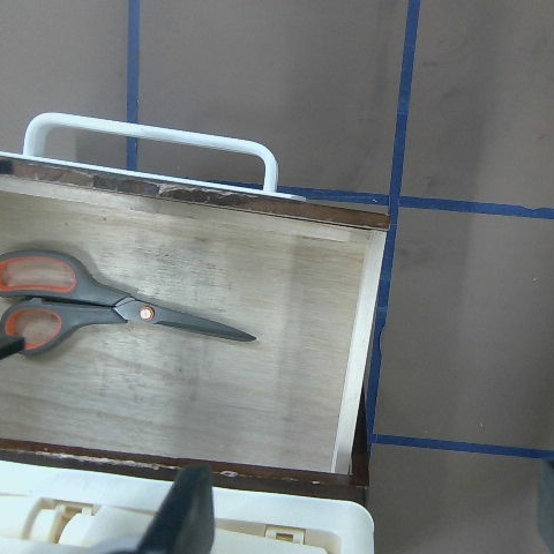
To bring the fingertips to the white bar handle, the gripper must move 20 cm to the left, 14 cm up and 20 cm forward.
Pointing the fingers straight at the scissors calls for a shift of 20 cm to the left and 2 cm up.
Measured at the fingertips, my distance to the dark blade at (135, 311) is 27 cm.
